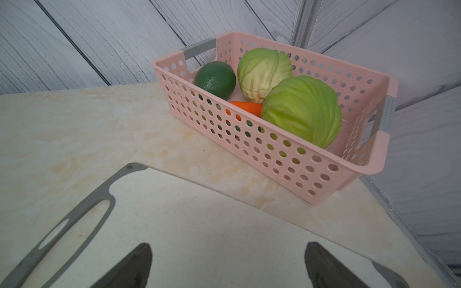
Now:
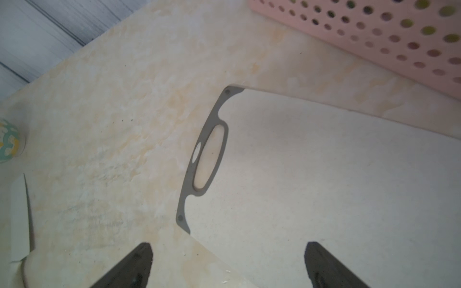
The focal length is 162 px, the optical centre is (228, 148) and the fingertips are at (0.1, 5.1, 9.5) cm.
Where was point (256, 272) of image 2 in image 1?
out of view
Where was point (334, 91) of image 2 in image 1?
[226, 182]
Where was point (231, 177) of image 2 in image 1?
[90, 273]
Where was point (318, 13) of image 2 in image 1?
[212, 125]
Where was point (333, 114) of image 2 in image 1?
[223, 202]
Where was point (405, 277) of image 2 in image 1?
out of view
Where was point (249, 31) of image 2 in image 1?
[168, 127]
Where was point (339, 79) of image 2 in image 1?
[230, 174]
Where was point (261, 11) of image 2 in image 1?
[179, 117]
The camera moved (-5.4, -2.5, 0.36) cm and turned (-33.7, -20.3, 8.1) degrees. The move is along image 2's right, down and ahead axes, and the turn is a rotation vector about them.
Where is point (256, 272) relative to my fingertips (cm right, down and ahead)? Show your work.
Same point in image 1: out of view, so can't triangulate
Depth by eye ≈ 18.8 cm
Right of the camera ≈ 3.3 cm
Down from the camera ≈ 13.4 cm
From the fingertips = (right, down, depth) − fingertips = (3.3, 13.4, 18.8) − (0.1, 5.1, 9.5) = (3.2, 8.3, 9.3) cm
Would the fingertips close on that exact spot? no
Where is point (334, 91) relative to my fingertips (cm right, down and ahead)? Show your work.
Same point in image 1: (226, 182)
Lens distortion: small
Corrected for the turn = (226, 182) rotated by (33.7, 20.3, -8.1) degrees = (287, 76)
Disparity in x = 287 − 334 = -47 px
Pixels from centre = 287 − 228 = 59 px
Depth = (focal length × move right − pixels from centre × move ahead) ÷ disparity = (162 × (-5.4) − 59 × 0.36) ÷ (-47) = (-874.8 − 21.24) ÷ (-47) = -896.04 ÷ (-47) = 19.1 cm
Right of the camera ≈ 12.6 cm
Down from the camera ≈ -6.4 cm
From the fingertips = (right, down, depth) − fingertips = (12.6, -6.4, 19.1) − (0.1, 5.1, 9.5) = (12.5, -11.5, 9.6) cm
Would the fingertips close on that exact spot? no
